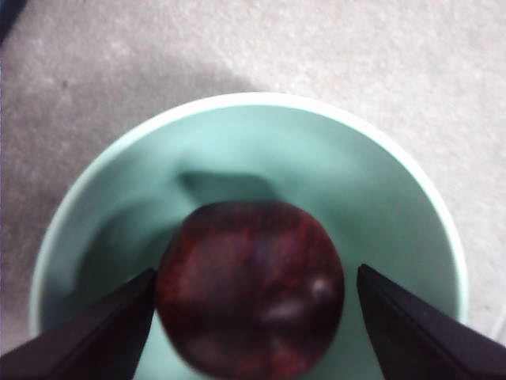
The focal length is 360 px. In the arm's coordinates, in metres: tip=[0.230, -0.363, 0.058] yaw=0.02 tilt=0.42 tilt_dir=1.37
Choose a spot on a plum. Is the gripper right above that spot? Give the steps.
Plum: at (249, 293)
Where the gripper would land: (261, 276)
Error right in the picture ~ -0.006 m
Error up in the picture ~ 0.001 m
Picture right, in the arm's axes = (cos(yaw), sin(yaw)) = (cos(0.02), sin(0.02)) = (1.000, 0.020)
Picture up, in the arm's axes = (-sin(yaw), cos(yaw)) = (-0.020, 1.000)
Move = error right * picture right + error up * picture up = -0.006 * (1.000, 0.020) + 0.001 * (-0.020, 1.000) = (-0.006, 0.001) m
Target = tip + move = (0.230, -0.363) + (-0.006, 0.001) = (0.224, -0.362) m
Distance to move = sqrt((-0.006)**2 + 0.001**2) = 0.006 m
Lined up (within 0.02 m)? 0.006 < 0.02, so yes
